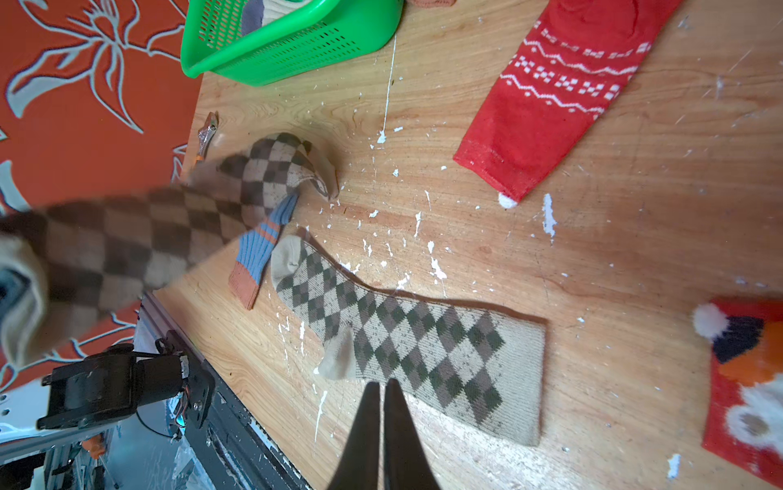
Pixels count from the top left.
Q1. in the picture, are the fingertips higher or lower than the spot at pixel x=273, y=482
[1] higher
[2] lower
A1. [1]

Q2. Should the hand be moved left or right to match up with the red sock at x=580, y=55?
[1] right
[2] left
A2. [1]

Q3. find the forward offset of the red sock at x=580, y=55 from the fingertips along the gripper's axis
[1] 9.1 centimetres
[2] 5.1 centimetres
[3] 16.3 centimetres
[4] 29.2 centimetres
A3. [3]

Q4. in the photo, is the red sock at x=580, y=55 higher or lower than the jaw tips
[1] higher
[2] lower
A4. [1]

